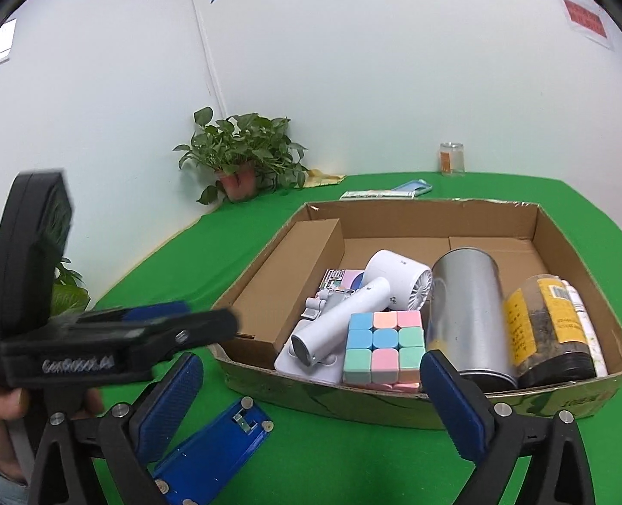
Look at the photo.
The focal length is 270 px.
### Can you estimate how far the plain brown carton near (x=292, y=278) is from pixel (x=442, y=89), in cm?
Approx. 82.9 cm

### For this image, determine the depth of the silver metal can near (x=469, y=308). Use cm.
Approx. 19.4 cm

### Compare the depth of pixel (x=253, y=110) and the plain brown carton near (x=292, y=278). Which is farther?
Pixel (x=253, y=110)

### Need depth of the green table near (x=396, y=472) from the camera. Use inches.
Approx. 6.3 in

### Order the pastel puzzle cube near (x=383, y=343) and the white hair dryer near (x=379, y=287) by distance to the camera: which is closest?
The pastel puzzle cube

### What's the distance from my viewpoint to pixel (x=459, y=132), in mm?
Approx. 743 mm

